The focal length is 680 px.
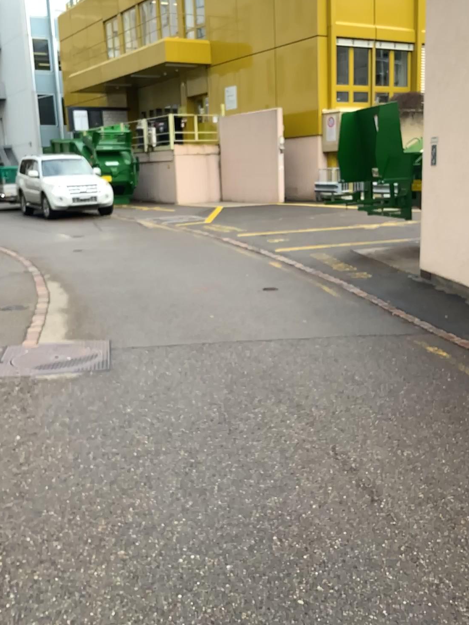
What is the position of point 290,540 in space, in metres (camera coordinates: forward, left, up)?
(2.81, -0.23, -0.94)

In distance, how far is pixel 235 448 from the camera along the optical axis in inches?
144

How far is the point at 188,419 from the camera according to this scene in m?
4.03

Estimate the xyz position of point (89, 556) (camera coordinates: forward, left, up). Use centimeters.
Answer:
(272, 57, -97)

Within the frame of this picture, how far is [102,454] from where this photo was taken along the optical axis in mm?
3609

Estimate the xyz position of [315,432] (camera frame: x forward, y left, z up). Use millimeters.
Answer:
(3872, -460, -684)

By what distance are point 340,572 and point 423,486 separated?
2.73 ft

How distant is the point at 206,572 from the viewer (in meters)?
2.61

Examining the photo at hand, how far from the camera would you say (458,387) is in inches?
176

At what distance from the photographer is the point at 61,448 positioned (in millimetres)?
3689

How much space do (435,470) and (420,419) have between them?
0.65 m

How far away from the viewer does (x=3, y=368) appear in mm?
4880

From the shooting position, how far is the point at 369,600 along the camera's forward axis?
8.00ft

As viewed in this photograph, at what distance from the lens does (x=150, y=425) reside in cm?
396
